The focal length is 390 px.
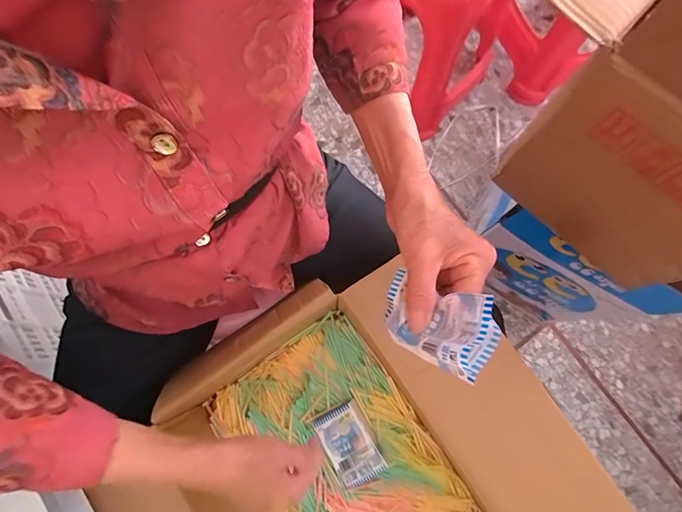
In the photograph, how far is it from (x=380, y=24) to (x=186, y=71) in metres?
0.193

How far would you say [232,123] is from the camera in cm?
24.7

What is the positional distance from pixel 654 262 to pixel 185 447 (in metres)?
0.547

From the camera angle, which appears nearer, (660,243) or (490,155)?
(660,243)

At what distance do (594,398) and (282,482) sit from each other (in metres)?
1.000

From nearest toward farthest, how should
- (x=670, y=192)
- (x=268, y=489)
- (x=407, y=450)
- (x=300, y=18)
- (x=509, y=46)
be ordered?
(x=300, y=18) < (x=268, y=489) < (x=670, y=192) < (x=407, y=450) < (x=509, y=46)

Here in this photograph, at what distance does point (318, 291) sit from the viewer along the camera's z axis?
1.534 feet

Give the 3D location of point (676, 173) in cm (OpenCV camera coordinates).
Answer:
(32.7, -8.0, 37.7)

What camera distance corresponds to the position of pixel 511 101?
118.6 cm

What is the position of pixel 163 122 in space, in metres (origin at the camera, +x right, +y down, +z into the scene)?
(-0.101, -0.076, 0.221)

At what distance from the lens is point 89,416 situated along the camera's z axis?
30.9 centimetres

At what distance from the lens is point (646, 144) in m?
0.379

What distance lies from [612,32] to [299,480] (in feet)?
1.634

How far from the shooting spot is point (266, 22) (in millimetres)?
211

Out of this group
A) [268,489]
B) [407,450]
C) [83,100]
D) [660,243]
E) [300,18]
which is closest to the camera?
[83,100]

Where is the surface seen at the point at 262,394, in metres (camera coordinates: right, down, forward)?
(-0.124, 0.220, 0.614)

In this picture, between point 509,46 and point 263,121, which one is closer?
point 263,121

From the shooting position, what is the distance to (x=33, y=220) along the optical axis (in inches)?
8.41

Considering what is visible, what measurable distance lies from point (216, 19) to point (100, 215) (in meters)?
0.132

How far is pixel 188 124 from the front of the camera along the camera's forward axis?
0.231 meters

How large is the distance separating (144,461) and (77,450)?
4.8cm

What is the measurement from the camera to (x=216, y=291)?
407 millimetres

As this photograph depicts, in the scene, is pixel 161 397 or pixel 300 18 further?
pixel 161 397
